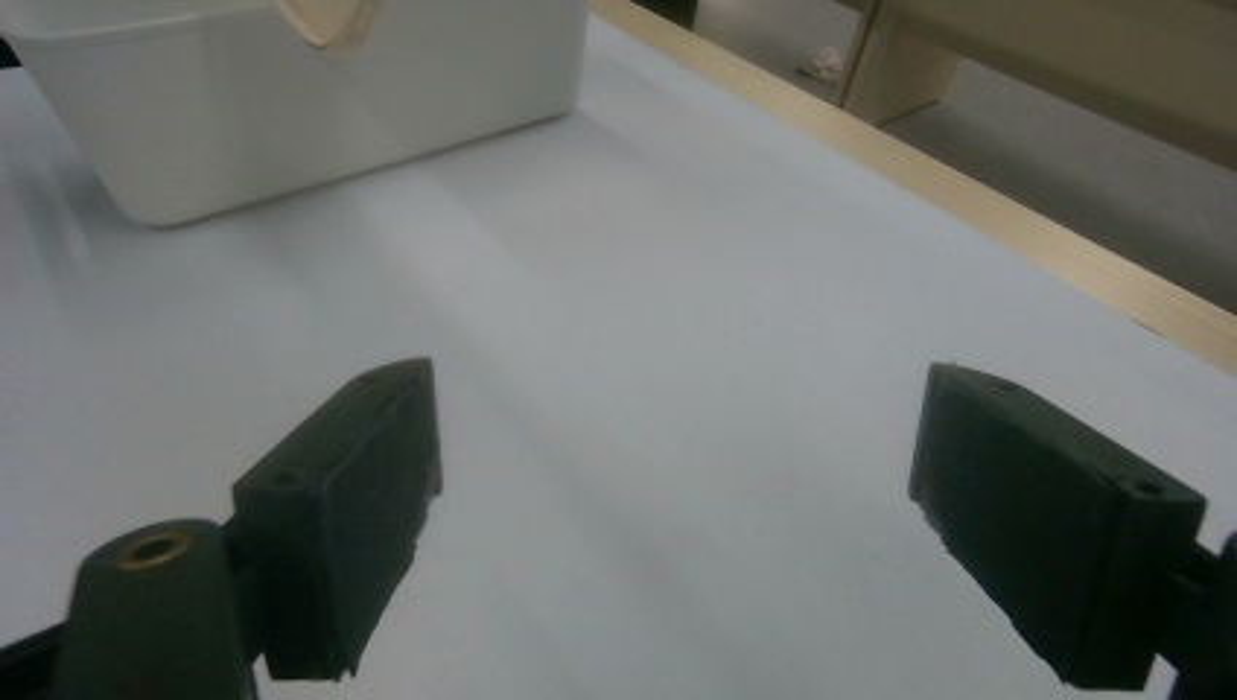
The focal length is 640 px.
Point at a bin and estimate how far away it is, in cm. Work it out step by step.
Pixel: (296, 100)
Endpoints: (56, 112), (567, 112)
Size in the image = 567 - 56 = 511 px
True size ≈ 25.0 cm
Distance from the camera = focal length × true size / size in the image = 640 × 25.0 / 511 = 31.3 cm
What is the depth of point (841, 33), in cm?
247.5
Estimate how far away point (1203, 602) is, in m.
0.060
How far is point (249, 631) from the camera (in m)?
0.066
